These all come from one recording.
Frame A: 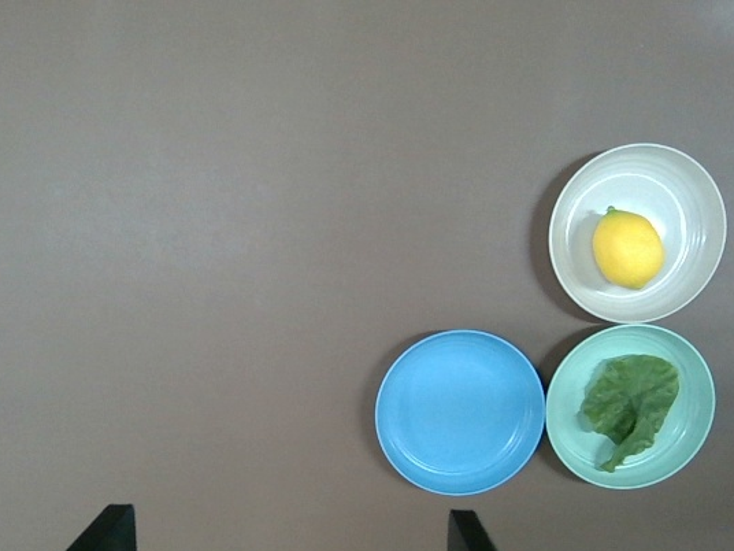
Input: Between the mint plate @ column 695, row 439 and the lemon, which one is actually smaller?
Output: the lemon
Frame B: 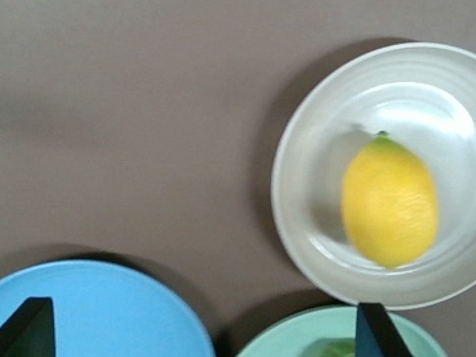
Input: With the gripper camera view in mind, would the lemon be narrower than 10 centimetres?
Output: yes
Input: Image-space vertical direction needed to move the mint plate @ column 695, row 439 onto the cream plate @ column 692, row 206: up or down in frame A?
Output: up
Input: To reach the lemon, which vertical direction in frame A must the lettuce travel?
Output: up
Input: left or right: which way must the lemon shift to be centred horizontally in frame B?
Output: left
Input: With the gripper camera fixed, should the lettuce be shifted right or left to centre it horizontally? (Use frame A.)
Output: left
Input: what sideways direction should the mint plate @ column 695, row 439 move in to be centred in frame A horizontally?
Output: left
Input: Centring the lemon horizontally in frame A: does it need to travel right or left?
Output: left
